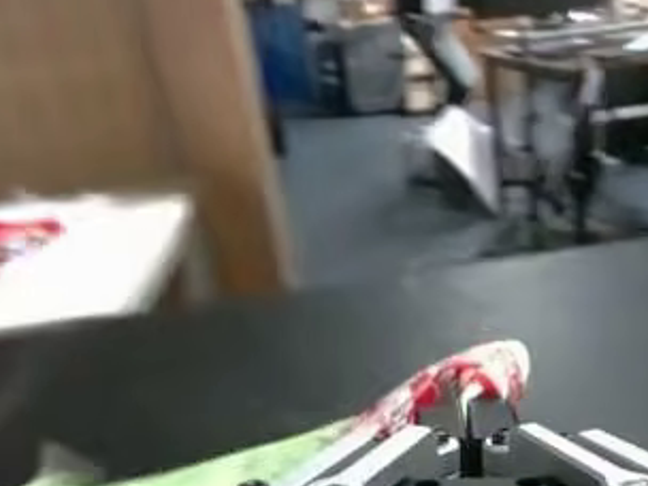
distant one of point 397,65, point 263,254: Point 397,65
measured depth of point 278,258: 110.6cm
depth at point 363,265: 295.7cm
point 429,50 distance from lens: 378.0cm
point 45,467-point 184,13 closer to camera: Point 45,467
